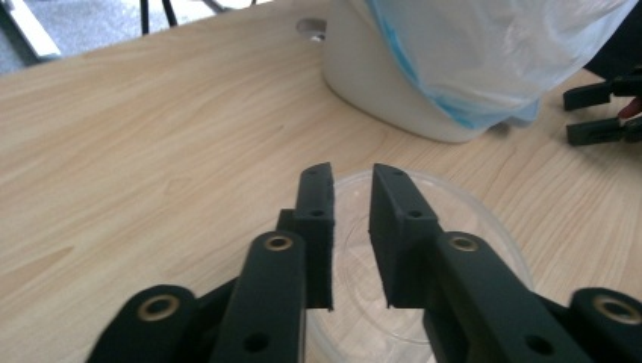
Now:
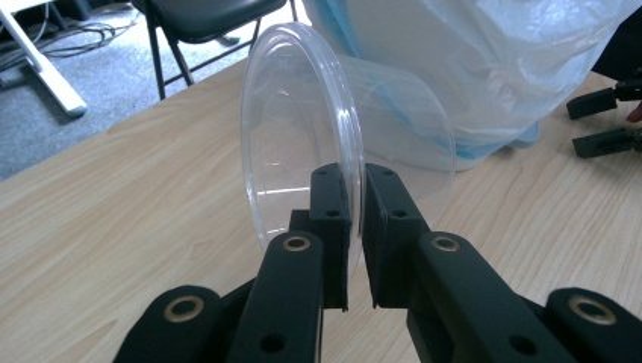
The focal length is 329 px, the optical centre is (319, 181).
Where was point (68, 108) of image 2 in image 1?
[40, 53]
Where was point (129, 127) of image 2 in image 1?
[109, 55]
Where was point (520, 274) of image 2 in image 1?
[507, 246]
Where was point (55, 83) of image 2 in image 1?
[27, 25]
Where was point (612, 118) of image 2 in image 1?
[604, 114]
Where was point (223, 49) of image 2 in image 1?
[214, 13]
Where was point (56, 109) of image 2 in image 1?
[26, 53]
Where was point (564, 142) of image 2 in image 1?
[557, 131]
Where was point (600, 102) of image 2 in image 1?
[595, 94]
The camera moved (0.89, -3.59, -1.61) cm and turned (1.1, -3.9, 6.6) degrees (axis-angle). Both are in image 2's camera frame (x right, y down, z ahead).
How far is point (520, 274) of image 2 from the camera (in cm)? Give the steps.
Match in image 1: (507, 246)
Lens distortion: small
With the camera's turn undone = (507, 246) rotated by (-1.1, 3.9, -6.6) degrees = (546, 231)
Disparity in y = 231 - 274 = -43 px
Pixels from centre = 231 - 181 = 50 px
Depth = (focal length · move down - pixels from centre · move ahead) / disparity = (329 · (-3.59) - 50 · (-1.61)) / (-43) = (-1181.11 - (-80.5)) / (-43) = -1100.61 / (-43) = 25.6 cm
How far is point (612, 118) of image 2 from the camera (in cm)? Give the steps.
Match in image 1: (604, 114)
Lens distortion: small
With the camera's turn undone = (604, 114) rotated by (-1.1, 3.9, -6.6) degrees = (634, 81)
Disparity in y = 81 - 118 = -37 px
Pixels from centre = 81 - 181 = -100 px
Depth = (focal length · move down - pixels from centre · move ahead) / disparity = (329 · (-3.59) - (-100) · (-1.61)) / (-37) = (-1181.11 - 161) / (-37) = -1342.11 / (-37) = 36.3 cm
